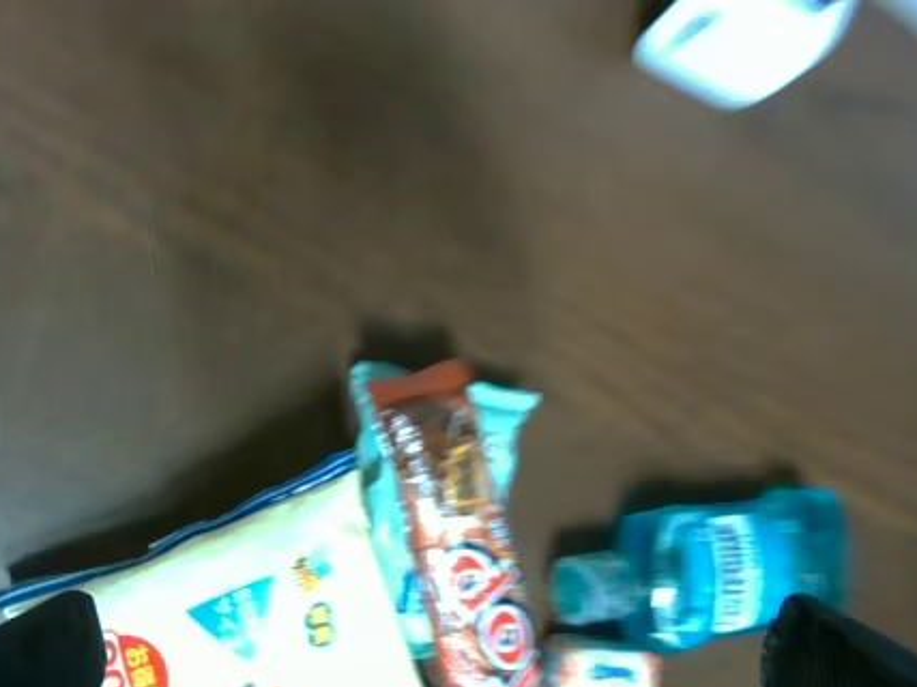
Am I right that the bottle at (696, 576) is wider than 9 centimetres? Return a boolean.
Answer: False
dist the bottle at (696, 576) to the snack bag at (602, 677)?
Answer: I'd say 6.6 centimetres.
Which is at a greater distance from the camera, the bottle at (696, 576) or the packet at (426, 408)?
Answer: The bottle is further.
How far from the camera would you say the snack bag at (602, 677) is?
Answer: It's 32.2 centimetres away.
